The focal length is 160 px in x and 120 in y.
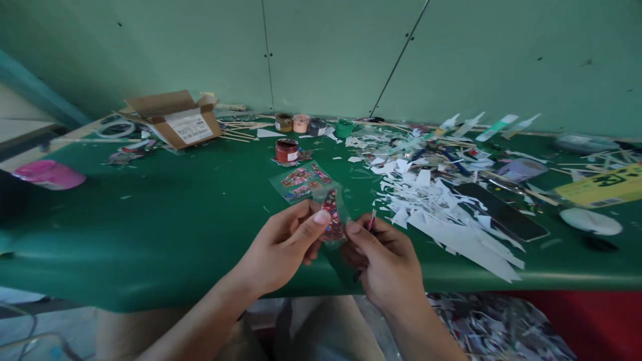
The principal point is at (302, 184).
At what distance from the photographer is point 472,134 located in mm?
617

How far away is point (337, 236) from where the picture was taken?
0.550ft

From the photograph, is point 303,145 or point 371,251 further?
point 303,145

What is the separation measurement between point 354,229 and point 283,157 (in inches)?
11.28

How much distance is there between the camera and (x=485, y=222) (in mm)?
294

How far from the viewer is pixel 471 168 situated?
41.3 centimetres

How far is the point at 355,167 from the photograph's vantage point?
1.317 feet

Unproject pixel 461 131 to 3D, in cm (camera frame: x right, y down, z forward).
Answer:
(54.1, -23.8, 55.3)

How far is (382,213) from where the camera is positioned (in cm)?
30.7

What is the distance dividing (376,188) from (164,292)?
45.0cm

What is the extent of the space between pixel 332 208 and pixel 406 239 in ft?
0.28

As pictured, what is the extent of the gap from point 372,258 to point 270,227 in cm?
9.9

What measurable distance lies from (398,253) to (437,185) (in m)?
0.31

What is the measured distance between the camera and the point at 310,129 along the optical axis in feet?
1.61

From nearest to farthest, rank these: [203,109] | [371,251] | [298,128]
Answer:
[371,251] → [203,109] → [298,128]

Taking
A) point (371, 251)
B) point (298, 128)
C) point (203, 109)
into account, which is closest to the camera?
point (371, 251)

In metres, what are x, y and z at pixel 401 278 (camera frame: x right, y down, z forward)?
(0.081, 0.103, 0.133)

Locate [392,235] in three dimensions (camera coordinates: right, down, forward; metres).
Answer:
(0.092, 0.070, 0.165)

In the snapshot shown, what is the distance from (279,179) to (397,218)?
0.815 ft

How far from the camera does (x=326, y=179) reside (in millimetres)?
361

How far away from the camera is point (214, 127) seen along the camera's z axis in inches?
16.77

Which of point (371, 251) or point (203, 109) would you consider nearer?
point (371, 251)
